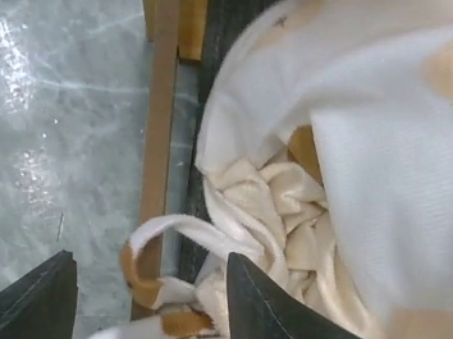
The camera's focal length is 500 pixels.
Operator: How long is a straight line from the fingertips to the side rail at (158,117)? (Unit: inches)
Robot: About 2.7 inches.
